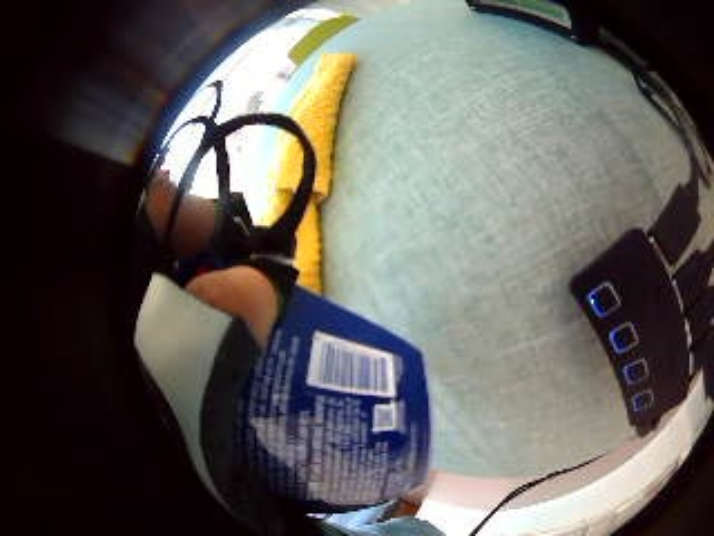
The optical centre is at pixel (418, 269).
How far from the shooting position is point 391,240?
117 millimetres

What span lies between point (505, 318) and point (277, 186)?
0.18 meters

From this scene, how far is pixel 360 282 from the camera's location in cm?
13.6

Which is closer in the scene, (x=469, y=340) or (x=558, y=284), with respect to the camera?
(x=558, y=284)

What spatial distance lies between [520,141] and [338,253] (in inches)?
5.95

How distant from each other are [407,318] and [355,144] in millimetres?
142

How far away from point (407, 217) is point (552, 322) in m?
0.10

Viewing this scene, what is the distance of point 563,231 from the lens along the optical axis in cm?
6.7

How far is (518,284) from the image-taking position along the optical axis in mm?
82

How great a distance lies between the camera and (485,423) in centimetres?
10.0

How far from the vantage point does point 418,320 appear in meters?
0.12

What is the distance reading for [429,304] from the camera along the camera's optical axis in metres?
0.11

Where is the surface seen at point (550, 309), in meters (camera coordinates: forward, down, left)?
(0.074, 0.019, -0.065)

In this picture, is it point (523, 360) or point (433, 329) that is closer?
point (523, 360)

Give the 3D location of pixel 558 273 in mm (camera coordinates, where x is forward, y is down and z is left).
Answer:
(70, 2, -67)

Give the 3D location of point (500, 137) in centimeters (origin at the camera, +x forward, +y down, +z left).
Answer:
(7.2, -6.9, -4.3)

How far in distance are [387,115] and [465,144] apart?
0.07m

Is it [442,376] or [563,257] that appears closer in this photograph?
[563,257]

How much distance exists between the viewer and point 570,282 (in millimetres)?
67

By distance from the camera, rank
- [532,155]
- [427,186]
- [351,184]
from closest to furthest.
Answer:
1. [532,155]
2. [427,186]
3. [351,184]

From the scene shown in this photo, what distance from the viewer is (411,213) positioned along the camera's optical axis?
0.11 meters

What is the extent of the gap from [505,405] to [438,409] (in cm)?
5.6

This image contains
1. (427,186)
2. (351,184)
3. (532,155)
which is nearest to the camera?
(532,155)
